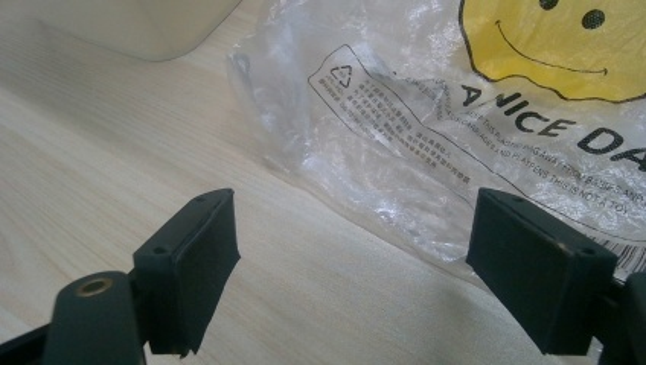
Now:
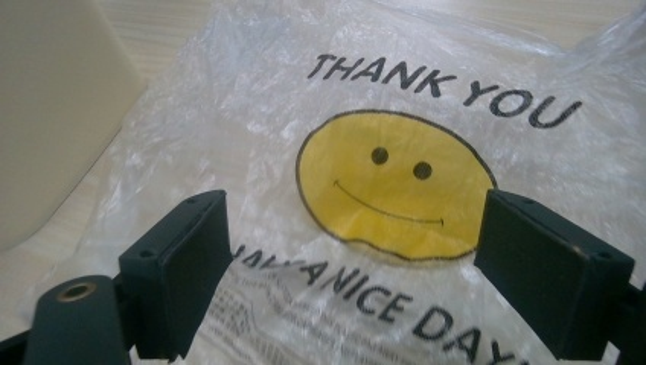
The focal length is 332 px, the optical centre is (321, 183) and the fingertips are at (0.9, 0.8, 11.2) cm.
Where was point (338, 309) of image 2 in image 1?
[499, 121]
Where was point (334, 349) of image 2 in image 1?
[494, 151]
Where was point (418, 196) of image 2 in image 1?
[582, 45]
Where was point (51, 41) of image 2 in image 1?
out of view
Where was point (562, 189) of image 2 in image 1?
out of view
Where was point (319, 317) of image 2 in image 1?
[481, 122]
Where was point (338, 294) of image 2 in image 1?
[501, 109]
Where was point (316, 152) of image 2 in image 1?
out of view
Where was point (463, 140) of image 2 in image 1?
out of view
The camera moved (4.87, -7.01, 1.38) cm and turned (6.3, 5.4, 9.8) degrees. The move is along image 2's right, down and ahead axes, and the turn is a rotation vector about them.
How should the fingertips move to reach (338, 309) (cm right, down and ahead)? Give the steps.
Match in image 1: (499, 121)
Lens distortion: small
Corrected for the turn = (499, 121) rotated by (-6.3, -5.4, -9.8) degrees = (449, 135)
Shift in y = 135 − 309 = -174 px
Pixels from centre = 135 − 183 = -48 px
Depth = (focal length × move down − pixels from centre × move ahead) / shift = (332 × (-7.01) − (-48) × 1.38) / (-174) = (-2327.32 − (-66.24)) / (-174) = -2261.08 / (-174) = 13.0 cm
Right of the camera = (x − centre x) × depth / focal length = (338 − 321) × 13.0 / 332 = 0.7 cm
Down from the camera = (y − centre y) × depth / focal length = (309 − 183) × 13.0 / 332 = 4.9 cm
From the fingertips = (right, down, depth) − fingertips = (0.7, 4.9, 13.0) − (0.9, 0.8, 11.2) = (-0.2, 4.1, 1.8) cm
Between the fingers? no
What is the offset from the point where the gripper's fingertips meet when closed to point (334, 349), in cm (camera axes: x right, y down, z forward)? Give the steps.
Match in image 1: (494, 151)
Lens distortion: small
Corrected for the turn = (494, 151) rotated by (-6.3, -5.4, -9.8) degrees = (450, 163)
Shift in y = 163 − 349 = -186 px
Pixels from centre = 163 − 183 = -20 px
Depth = (focal length × move down − pixels from centre × move ahead) / shift = (332 × (-7.01) − (-20) × 1.38) / (-186) = (-2327.32 − (-27.6)) / (-186) = -2299.72 / (-186) = 12.4 cm
Right of the camera = (x − centre x) × depth / focal length = (334 − 321) × 12.4 / 332 = 0.5 cm
Down from the camera = (y − centre y) × depth / focal length = (349 − 183) × 12.4 / 332 = 6.2 cm
From the fingertips = (right, down, depth) − fingertips = (0.5, 6.2, 12.4) − (0.9, 0.8, 11.2) = (-0.4, 5.4, 1.2) cm
Between the fingers? no
